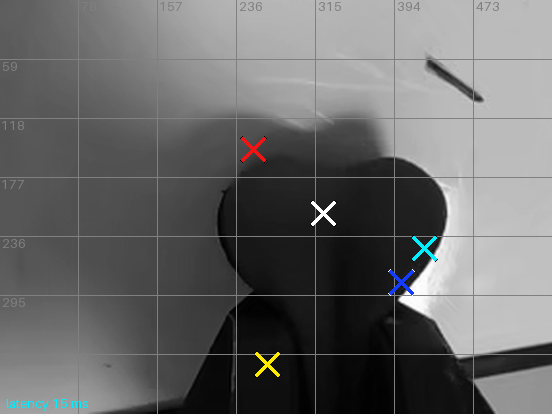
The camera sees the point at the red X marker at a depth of 132 mm.
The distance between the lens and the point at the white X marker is 118 mm.
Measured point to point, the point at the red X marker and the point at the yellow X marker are 46 mm apart.
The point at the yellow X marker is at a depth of 98 mm.
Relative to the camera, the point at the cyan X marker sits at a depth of 117 mm.
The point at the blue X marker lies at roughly 115 mm from the camera.
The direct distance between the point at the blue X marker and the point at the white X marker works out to 16 mm.
